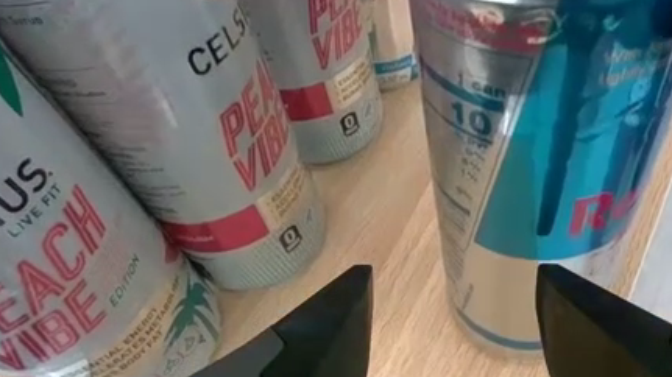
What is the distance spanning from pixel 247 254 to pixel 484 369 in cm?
8.8

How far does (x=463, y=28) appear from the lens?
8.3 cm

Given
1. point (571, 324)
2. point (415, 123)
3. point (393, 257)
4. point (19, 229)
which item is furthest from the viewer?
point (415, 123)

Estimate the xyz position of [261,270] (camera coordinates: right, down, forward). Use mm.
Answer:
(-26, 29, 185)

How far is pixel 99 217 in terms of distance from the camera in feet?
0.43

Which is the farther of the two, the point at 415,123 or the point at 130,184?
the point at 415,123

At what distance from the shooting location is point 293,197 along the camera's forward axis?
7.01 inches

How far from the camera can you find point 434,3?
0.279 ft

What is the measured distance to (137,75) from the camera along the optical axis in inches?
4.83

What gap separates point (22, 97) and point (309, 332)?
0.267ft

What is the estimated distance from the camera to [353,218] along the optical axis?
212 mm

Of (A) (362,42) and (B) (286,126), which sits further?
(A) (362,42)

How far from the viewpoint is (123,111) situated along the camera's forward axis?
0.13 metres

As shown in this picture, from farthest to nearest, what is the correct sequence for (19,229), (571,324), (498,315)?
1. (498,315)
2. (19,229)
3. (571,324)

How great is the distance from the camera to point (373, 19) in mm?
227

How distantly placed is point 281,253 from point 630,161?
0.12 m

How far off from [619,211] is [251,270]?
12.2cm

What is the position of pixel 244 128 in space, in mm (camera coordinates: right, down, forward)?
(-25, -17, 147)

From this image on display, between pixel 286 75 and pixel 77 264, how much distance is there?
3.88 inches

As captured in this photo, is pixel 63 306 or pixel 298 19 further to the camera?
pixel 298 19

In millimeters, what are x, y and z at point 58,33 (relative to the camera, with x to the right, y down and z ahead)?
(-57, -32, 113)

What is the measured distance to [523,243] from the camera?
11.5 cm

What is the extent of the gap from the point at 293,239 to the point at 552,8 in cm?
13.1
